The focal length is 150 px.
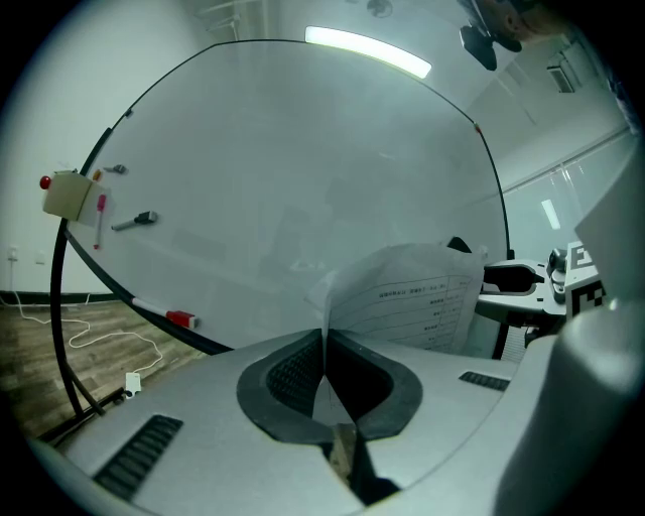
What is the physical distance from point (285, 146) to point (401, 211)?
7.50 inches

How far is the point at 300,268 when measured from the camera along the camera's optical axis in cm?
17.2

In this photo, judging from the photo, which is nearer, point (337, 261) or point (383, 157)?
point (337, 261)

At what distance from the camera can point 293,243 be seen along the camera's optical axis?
0.569ft

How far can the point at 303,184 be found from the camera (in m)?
0.183

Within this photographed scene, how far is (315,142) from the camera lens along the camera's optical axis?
0.194 metres

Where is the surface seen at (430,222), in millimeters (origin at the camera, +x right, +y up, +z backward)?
(170, 56, -207)

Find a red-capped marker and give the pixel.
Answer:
(179,317)

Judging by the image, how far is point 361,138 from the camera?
0.208 meters

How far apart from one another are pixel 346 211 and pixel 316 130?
0.480 feet

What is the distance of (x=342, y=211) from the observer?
186 millimetres

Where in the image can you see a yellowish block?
(70, 195)

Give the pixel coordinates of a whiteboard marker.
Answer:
(136, 221)

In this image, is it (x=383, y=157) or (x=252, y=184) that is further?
(x=383, y=157)

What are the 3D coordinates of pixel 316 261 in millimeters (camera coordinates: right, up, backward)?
(-7, -4, -175)

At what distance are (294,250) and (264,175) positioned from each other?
10.7 centimetres

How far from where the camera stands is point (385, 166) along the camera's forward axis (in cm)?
20.7

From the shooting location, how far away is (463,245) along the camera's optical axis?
0.177m

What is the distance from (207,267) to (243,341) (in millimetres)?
97

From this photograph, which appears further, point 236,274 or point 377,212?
point 377,212
